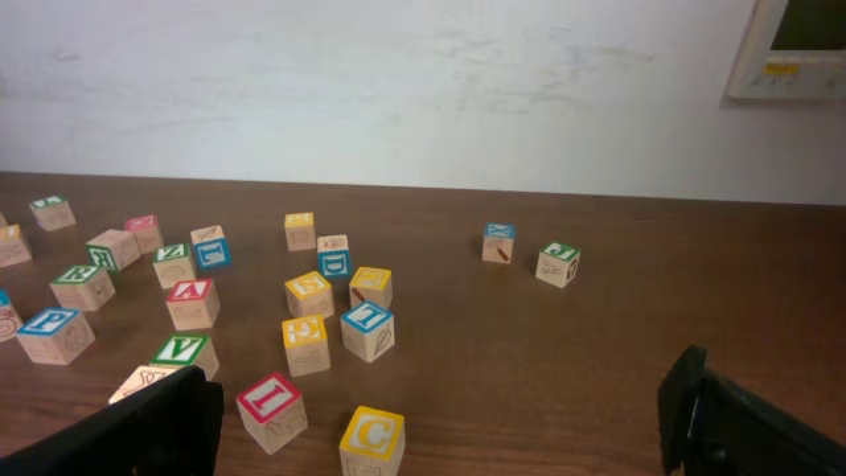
object width the cube at 271,407 - 38mm
the cube at 271,407 depth from viewpoint - 258mm
